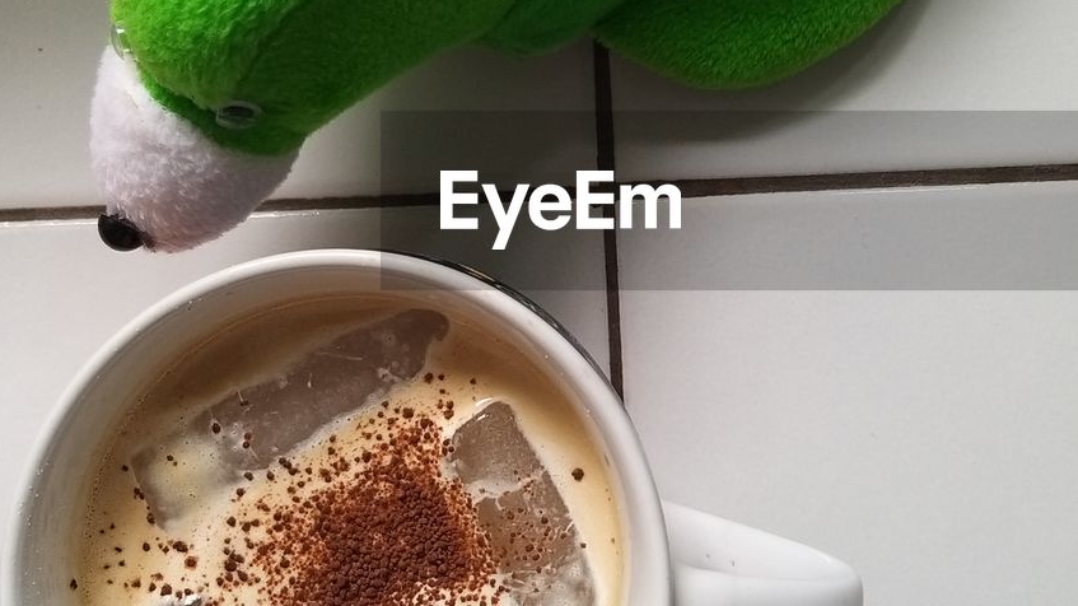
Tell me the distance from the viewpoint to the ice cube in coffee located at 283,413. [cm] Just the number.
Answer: 25.2
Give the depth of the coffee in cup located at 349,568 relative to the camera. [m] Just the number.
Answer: 0.248
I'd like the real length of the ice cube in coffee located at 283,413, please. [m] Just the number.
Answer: 0.053
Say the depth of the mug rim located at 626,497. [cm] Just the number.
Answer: 22.1
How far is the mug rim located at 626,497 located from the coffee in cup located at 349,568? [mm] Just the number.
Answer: 51
